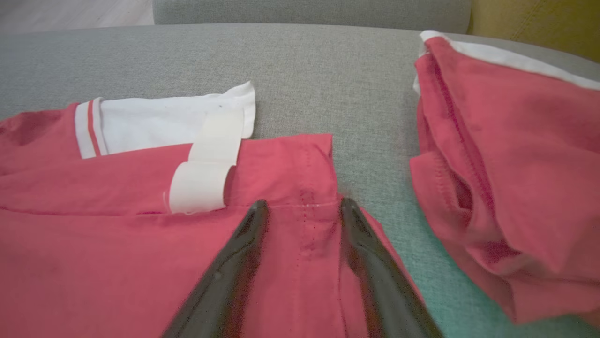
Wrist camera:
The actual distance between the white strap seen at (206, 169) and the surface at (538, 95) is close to 0.171 meters.
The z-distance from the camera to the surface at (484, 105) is 0.110 meters.
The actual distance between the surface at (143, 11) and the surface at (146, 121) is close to 1.254 meters.
